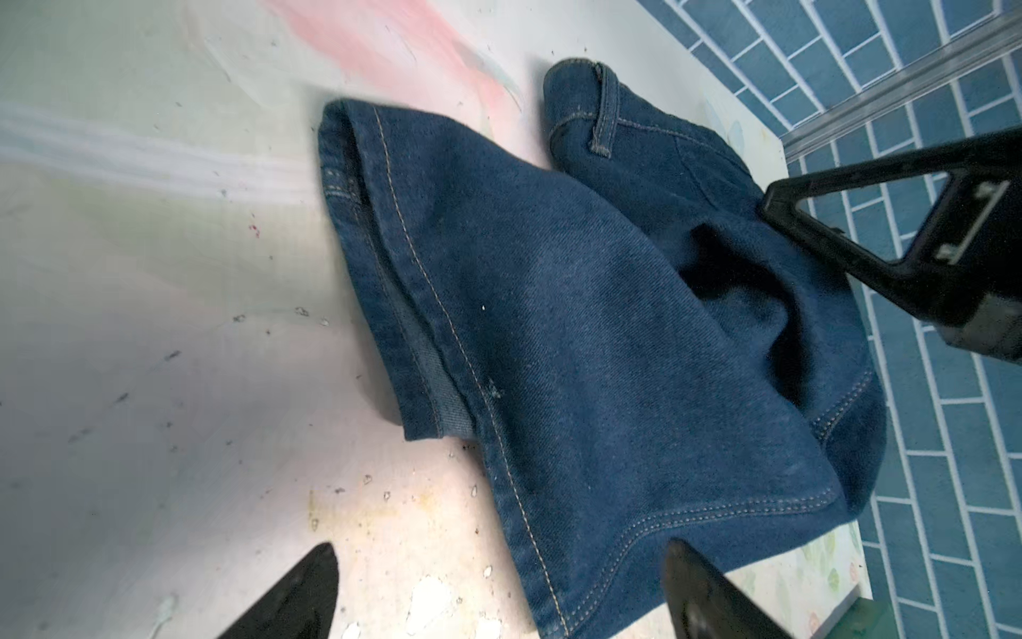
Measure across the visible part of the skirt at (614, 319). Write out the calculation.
Real span ≈ 20.5 cm
Edge pixels: (396, 396), (805, 252)
Span in the image = √((805 − 396)² + (396 − 252)²) = 434 px
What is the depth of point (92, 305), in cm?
11.2
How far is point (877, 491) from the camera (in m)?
0.51
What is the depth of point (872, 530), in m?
0.52
